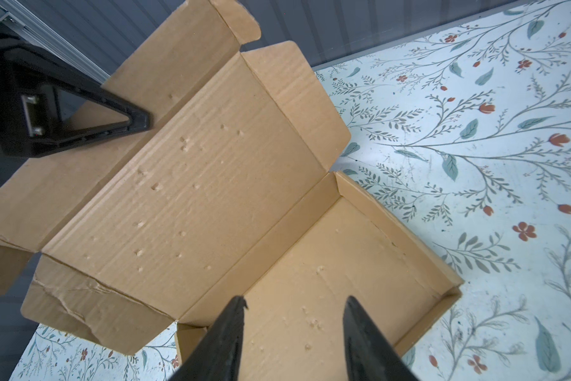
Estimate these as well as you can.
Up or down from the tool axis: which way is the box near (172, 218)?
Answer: down
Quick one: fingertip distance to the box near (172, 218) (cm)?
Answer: 19
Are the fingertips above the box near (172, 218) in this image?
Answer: no
